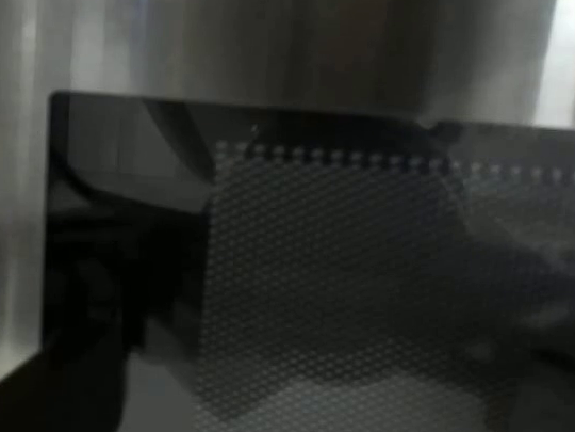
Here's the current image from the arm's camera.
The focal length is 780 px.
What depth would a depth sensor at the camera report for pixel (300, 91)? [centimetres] 14
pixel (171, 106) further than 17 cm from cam no
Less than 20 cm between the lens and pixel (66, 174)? yes
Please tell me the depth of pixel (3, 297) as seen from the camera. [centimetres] 14
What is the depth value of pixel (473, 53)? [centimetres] 14
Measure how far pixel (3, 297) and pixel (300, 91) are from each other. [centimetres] 7
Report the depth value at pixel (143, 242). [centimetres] 14
